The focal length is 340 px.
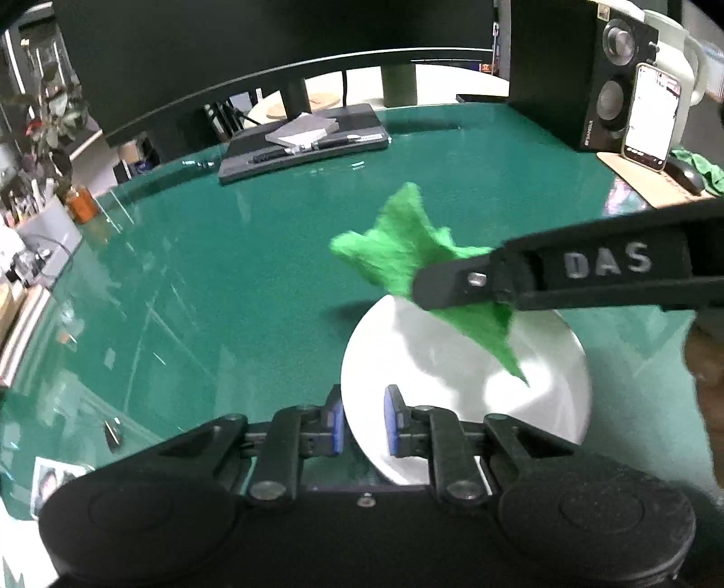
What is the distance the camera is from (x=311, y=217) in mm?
319

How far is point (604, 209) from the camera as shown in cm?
29.0

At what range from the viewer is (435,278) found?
135 millimetres

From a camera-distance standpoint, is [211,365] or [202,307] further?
[202,307]

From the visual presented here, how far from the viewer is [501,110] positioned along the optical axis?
1.593 ft

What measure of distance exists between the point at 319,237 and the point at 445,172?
0.170 m

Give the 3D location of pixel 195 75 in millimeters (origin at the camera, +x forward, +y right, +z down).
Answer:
(304, -216, -297)

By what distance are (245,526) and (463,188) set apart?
348 millimetres

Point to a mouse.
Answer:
(686,174)

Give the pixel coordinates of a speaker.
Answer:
(620, 77)

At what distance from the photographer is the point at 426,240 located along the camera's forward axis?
153 millimetres

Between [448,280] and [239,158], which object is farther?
[239,158]

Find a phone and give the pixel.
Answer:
(650, 118)

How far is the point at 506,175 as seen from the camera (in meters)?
0.339

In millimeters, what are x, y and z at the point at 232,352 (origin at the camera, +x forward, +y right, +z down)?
(228, -97, 30)

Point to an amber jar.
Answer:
(84, 206)

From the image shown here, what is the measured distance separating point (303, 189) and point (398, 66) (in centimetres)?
43.7

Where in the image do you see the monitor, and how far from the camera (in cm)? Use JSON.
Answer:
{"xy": [272, 50], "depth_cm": 30.3}

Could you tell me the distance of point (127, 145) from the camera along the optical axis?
1447mm

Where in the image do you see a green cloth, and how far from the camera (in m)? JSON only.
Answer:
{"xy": [398, 244], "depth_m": 0.166}

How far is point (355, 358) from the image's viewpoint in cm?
14.8

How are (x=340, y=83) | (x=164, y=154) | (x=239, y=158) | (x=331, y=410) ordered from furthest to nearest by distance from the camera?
(x=164, y=154)
(x=340, y=83)
(x=239, y=158)
(x=331, y=410)

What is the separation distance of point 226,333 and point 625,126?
577 mm
